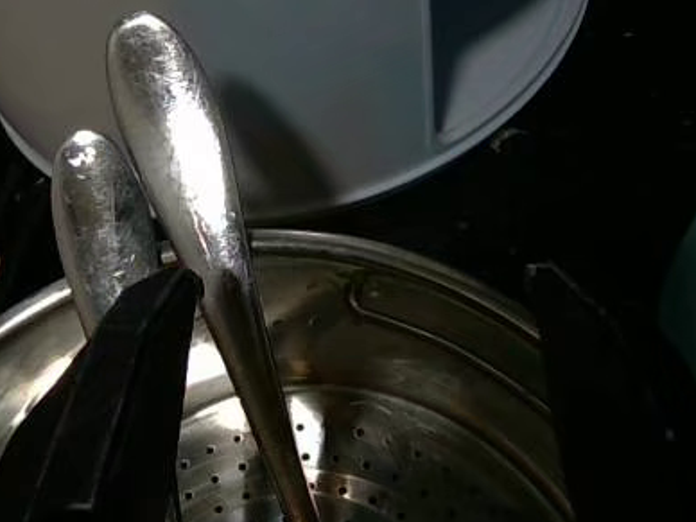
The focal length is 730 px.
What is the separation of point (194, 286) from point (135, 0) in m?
0.071

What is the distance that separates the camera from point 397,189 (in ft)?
0.730

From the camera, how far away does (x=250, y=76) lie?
0.162 metres

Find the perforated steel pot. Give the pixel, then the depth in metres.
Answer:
(415,499), 0.191 metres

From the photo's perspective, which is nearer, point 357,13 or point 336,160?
point 357,13

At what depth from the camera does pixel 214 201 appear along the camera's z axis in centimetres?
12.7

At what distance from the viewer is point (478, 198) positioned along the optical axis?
24.0cm

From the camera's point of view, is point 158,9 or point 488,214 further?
point 488,214

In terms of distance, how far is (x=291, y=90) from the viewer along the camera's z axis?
16.8 centimetres

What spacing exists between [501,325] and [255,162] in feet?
0.249

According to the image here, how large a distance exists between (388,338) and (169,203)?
81 millimetres

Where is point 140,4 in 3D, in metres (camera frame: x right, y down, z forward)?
(-0.043, -0.053, 0.145)

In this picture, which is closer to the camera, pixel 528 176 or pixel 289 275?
pixel 289 275

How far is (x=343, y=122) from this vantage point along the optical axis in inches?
7.21

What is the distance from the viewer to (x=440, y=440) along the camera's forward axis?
7.62 inches

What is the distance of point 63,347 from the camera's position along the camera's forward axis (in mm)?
186

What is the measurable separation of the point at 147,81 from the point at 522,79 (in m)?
0.139

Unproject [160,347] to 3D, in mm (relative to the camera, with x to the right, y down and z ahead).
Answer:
(-23, 10, 89)
